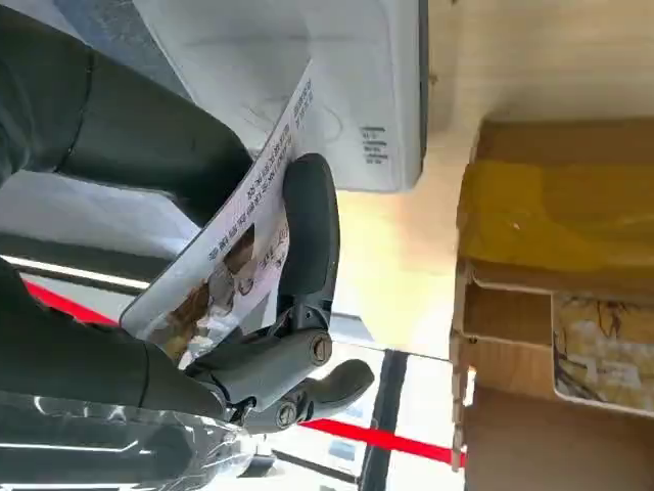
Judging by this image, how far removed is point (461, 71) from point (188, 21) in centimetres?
9.9

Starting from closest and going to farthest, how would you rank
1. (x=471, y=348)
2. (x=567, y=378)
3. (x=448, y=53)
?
1. (x=567, y=378)
2. (x=448, y=53)
3. (x=471, y=348)

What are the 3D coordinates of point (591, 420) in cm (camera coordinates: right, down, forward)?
(14.7, 9.8, 25.7)

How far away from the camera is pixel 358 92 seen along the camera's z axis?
0.473 ft

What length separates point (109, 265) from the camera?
2937 millimetres

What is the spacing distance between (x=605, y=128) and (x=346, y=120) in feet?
0.321

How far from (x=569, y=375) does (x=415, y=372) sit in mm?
3262

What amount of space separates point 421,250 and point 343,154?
0.152 metres

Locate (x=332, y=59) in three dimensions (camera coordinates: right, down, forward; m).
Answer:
(0.001, -0.056, 0.134)

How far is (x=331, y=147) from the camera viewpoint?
17.5 centimetres

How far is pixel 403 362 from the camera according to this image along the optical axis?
3207 mm

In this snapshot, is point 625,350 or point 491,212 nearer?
point 625,350

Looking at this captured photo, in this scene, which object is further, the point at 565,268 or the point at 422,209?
the point at 422,209

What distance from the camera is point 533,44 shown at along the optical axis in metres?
0.153

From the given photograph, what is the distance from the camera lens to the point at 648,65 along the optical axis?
15.3 cm

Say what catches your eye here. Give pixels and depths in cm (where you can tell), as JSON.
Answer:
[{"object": "box", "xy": [592, 214], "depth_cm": 16.0}, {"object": "printed card", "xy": [236, 246]}, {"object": "white sensor", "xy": [337, 93], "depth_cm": 14.7}]

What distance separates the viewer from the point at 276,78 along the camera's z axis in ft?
0.478

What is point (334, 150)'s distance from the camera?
0.580 ft
